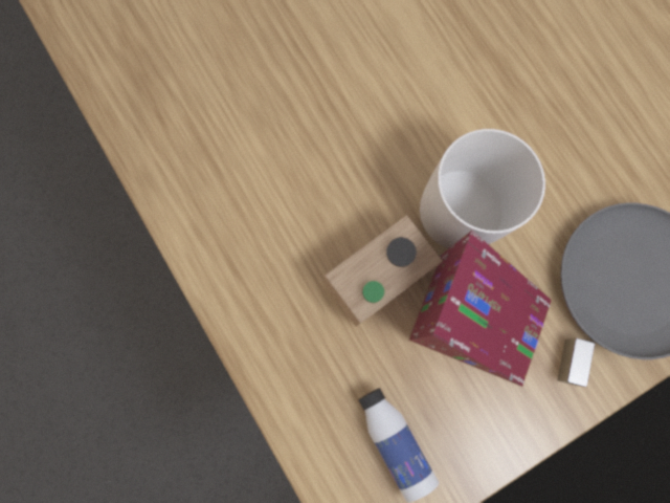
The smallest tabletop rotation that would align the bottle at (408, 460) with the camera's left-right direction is 61 degrees.
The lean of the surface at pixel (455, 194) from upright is 90 degrees.
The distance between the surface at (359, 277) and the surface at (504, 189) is 9 inches.
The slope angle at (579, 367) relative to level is 0 degrees.
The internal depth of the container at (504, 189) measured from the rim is 5 inches.
